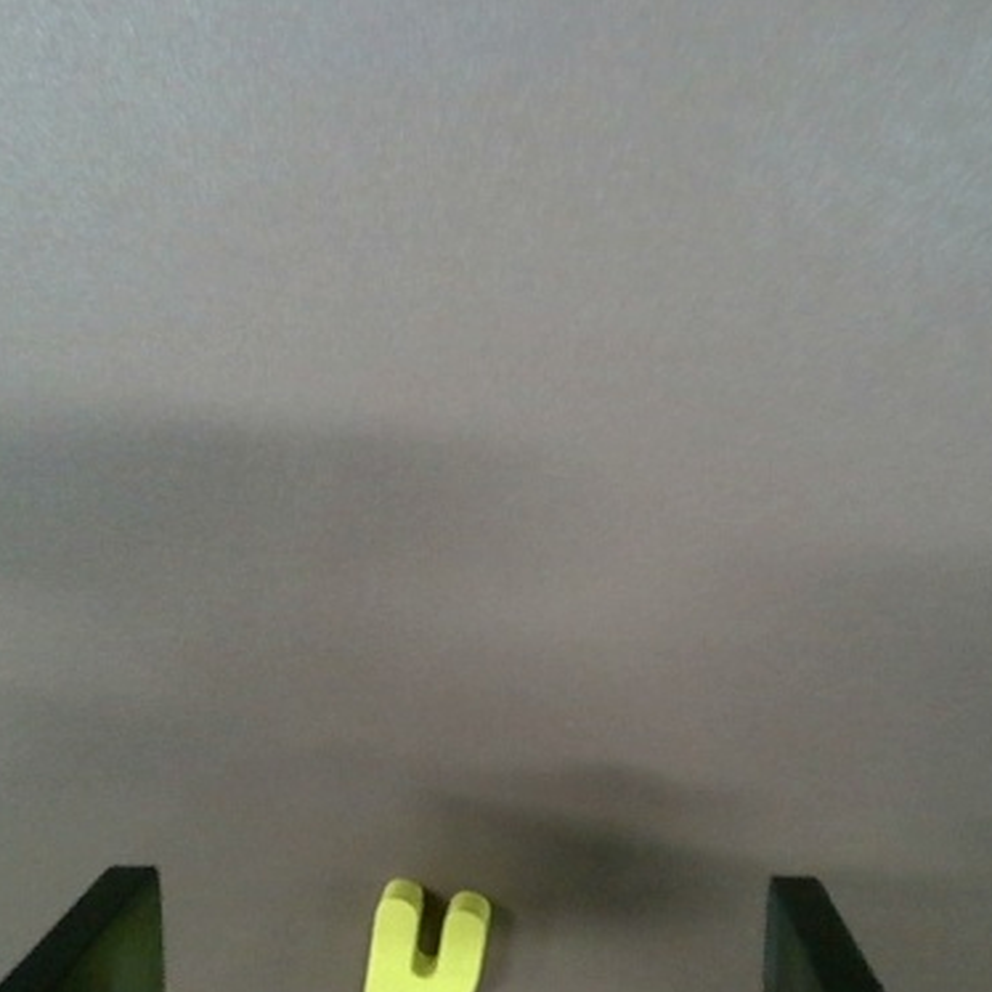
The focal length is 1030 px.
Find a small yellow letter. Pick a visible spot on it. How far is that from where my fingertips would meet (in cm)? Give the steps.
Where the fingertips would meet: at (466, 925), depth: about 16.4 cm
Small yellow letter: at (407, 977), depth: about 21.4 cm
Ahead = object depth - fingertip depth = 21.4 - 16.4 = 5.0 cm
Right of the fingertips: about -1.6 cm
Down from the fingertips: about 3.0 cm
Distance = sqrt(ahead^2 + right^2 + down^2) = sqrt(5.0^2 + (-1.6)^2 + 3.0^2) = 6.0 cm
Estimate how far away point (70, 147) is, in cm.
19.2
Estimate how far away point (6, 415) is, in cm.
20.4
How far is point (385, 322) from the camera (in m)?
0.194
